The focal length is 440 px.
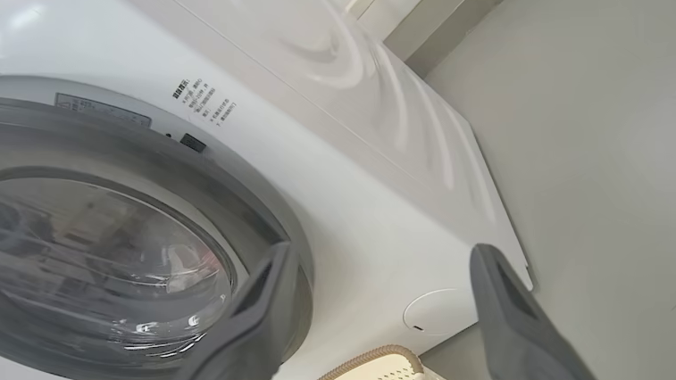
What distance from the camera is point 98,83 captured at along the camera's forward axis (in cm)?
39.1

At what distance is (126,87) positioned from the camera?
15.46 inches

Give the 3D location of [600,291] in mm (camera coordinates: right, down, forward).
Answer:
(328, 127, 518)

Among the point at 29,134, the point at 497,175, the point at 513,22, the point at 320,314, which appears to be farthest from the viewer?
the point at 513,22

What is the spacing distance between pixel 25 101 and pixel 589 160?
26.90 inches

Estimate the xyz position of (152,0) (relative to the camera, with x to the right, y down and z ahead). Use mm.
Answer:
(-151, -153, 376)

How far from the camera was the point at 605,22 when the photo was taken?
77.6 centimetres

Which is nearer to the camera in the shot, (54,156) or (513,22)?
(54,156)

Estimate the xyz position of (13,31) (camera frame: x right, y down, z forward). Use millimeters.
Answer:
(-254, -124, 363)

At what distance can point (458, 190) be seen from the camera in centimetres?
60.6

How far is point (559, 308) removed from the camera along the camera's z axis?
0.552 meters

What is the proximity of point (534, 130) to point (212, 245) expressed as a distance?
0.603 m

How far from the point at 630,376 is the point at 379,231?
318mm

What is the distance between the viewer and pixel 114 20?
35.8 cm

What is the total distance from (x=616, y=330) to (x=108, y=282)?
70.9cm

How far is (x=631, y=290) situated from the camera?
0.488 metres

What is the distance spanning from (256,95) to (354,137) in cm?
12.1

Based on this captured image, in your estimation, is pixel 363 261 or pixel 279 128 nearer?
pixel 279 128

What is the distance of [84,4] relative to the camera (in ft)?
1.152

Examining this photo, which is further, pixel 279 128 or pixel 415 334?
pixel 415 334

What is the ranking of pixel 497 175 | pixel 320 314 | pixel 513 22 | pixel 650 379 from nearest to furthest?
1. pixel 650 379
2. pixel 320 314
3. pixel 497 175
4. pixel 513 22

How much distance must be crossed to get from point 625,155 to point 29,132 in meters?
0.686

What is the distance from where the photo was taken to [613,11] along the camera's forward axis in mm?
772
